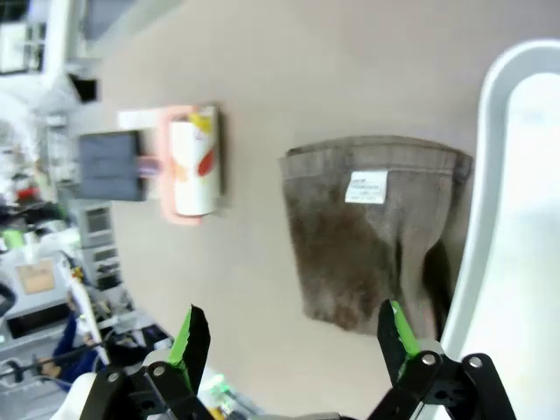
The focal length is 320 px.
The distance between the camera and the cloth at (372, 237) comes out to nine inches.
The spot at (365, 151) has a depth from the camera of nine inches.
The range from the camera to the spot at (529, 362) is seven inches.
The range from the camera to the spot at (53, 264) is ninety-three inches.
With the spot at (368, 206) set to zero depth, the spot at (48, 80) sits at thirty-eight inches.
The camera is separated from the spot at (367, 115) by nine inches.
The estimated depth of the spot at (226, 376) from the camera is nineteen inches.
